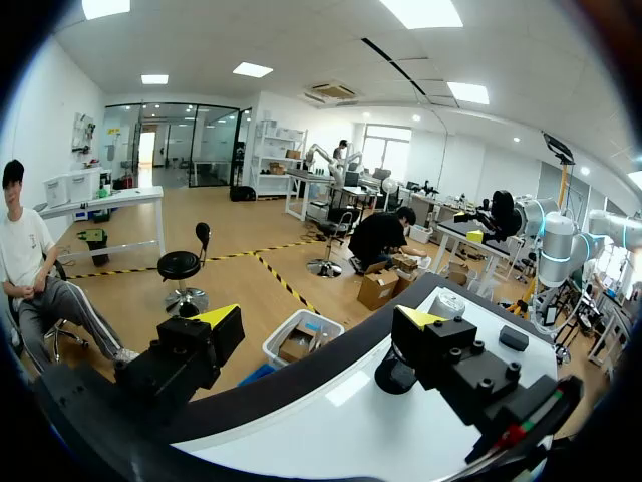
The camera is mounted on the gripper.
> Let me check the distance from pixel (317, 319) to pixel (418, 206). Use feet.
11.4
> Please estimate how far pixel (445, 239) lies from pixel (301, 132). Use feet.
14.6
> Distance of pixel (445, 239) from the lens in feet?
5.2
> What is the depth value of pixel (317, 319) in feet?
3.9
